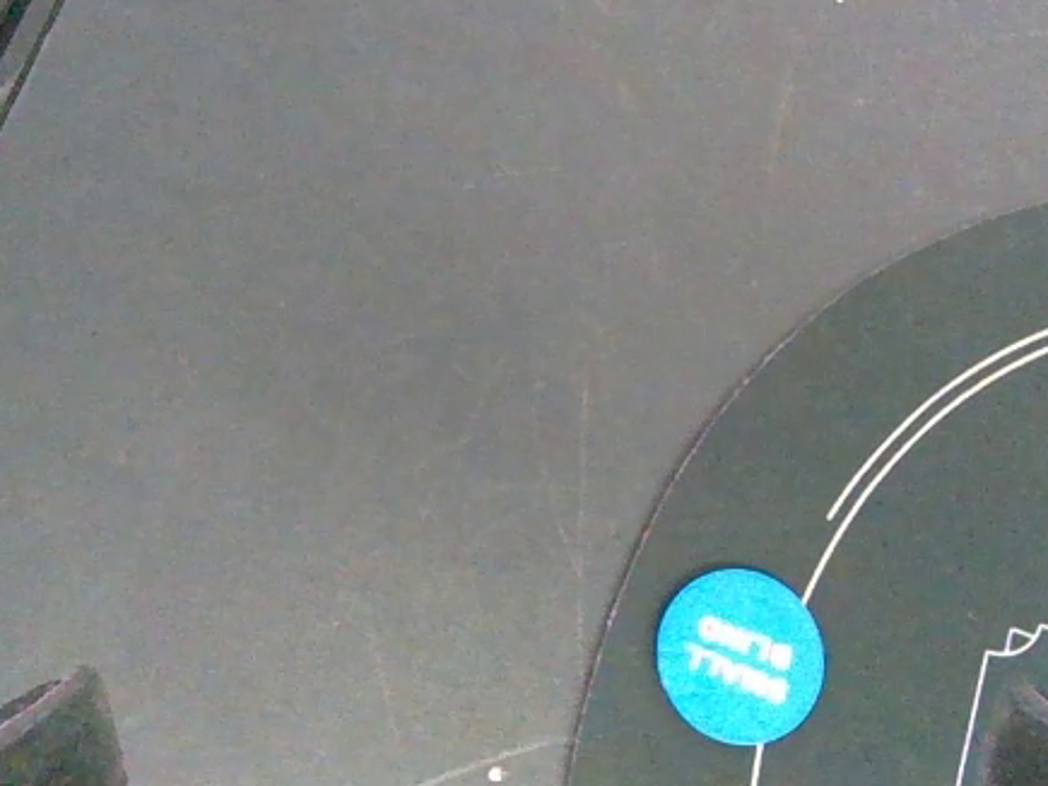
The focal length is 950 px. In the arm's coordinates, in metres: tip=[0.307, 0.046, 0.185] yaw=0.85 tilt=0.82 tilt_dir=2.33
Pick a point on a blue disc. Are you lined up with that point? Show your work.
Blue disc: pixel (740, 644)
Going straight down, the gripper lands at: (491, 765)
Offset right in the picture: about 0.068 m
Offset up in the picture: about 0.032 m
Picture right, in the arm's axes = (cos(yaw), sin(yaw)) = (cos(0.85), sin(0.85)) = (0.660, 0.751)
Picture up, in the arm's axes = (-sin(yaw), cos(yaw)) = (-0.751, 0.660)
Move = offset right * picture right + offset up * picture up = 0.068 * (0.660, 0.751) + 0.032 * (-0.751, 0.660) = (0.021, 0.072) m
Goal = tip + move = (0.307, 0.046) + (0.021, 0.072) = (0.328, 0.118) m
Distance to move = sqrt(0.021^2 + 0.072^2) = 0.075 m
Lined up (within 0.02 m)? 0.075 >= 0.02, so no
